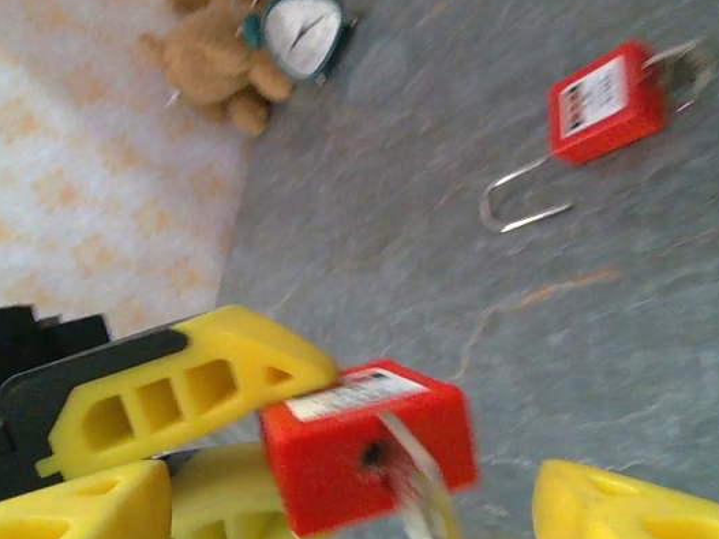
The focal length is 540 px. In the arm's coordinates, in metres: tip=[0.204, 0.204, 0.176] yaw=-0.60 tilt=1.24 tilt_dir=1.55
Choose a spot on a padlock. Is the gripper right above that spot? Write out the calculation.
Padlock: at (329, 446)
Spot straight below the gripper: (377, 488)
Error right in the image ~ -0.002 m
Error up in the image ~ 0.007 m
Image right, in the arm's axes = (cos(yaw), sin(yaw)) = (cos(-0.60), sin(-0.60)) = (0.825, -0.565)
Image up, in the arm's axes = (-sin(yaw), cos(yaw)) = (0.565, 0.825)
Move = error right * image right + error up * image up = -0.002 * (0.825, -0.565) + 0.007 * (0.565, 0.825) = (0.002, 0.007) m
Goal = tip + move = (0.204, 0.204) + (0.002, 0.007) = (0.206, 0.211) m
Distance to move = sqrt(0.002**2 + 0.007**2) = 0.007 m
Lined up (within 0.02 m)? 0.007 < 0.02, so yes
